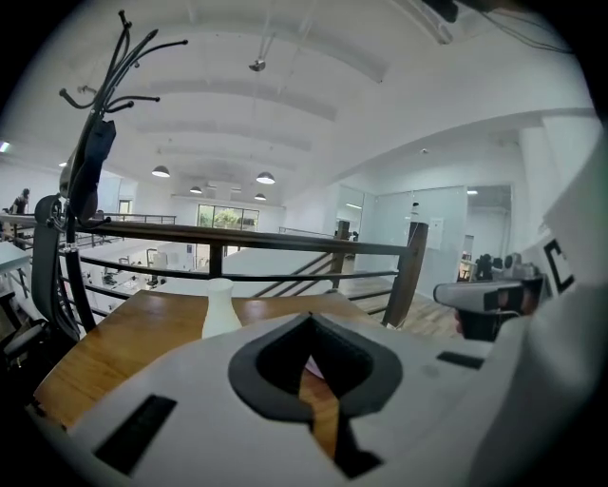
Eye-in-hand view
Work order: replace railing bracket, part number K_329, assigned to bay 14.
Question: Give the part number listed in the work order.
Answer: Part number K_329

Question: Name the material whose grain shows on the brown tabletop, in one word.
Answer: Wood

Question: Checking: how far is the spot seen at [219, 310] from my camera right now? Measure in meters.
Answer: 0.25 m

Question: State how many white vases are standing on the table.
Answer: There is one white vase on the table.

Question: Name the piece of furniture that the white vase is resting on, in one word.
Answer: Table

